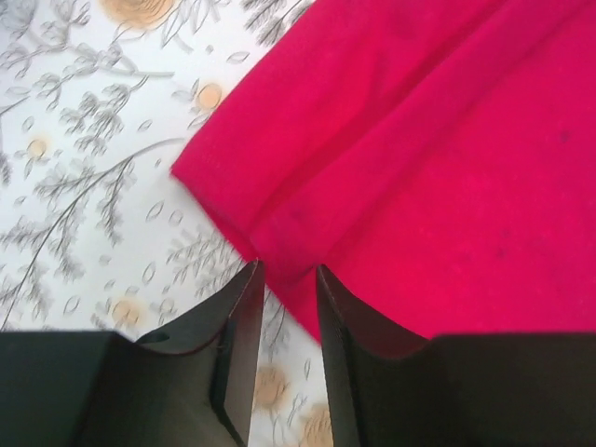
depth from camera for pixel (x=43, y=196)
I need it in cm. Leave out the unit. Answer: 18.6
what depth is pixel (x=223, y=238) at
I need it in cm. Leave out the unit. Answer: 18.2
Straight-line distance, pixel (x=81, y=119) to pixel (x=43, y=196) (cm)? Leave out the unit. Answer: 4.5
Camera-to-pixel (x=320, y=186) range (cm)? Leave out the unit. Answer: 16.6
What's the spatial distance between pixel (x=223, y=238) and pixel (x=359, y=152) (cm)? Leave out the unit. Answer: 7.8
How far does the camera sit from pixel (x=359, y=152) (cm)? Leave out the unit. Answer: 16.5
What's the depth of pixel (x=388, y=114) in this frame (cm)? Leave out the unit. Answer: 16.6
